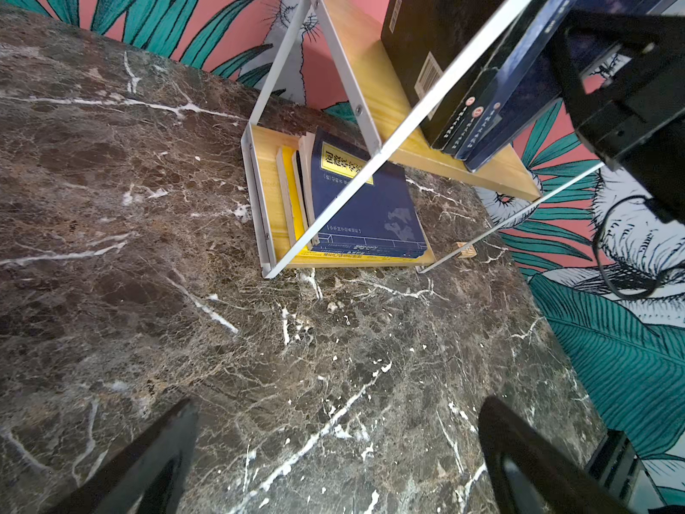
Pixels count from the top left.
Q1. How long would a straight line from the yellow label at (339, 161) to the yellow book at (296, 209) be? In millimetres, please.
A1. approximately 80 millimetres

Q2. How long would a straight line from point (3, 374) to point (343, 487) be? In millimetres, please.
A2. approximately 282 millimetres

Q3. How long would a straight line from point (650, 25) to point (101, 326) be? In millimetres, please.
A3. approximately 425 millimetres

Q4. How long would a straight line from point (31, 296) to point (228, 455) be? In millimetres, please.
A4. approximately 194 millimetres

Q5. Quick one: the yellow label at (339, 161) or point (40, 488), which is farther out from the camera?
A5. the yellow label at (339, 161)

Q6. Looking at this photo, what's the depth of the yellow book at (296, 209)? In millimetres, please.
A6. approximately 340 millimetres

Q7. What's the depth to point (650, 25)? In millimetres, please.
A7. approximately 169 millimetres

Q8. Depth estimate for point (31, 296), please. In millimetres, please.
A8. approximately 218 millimetres

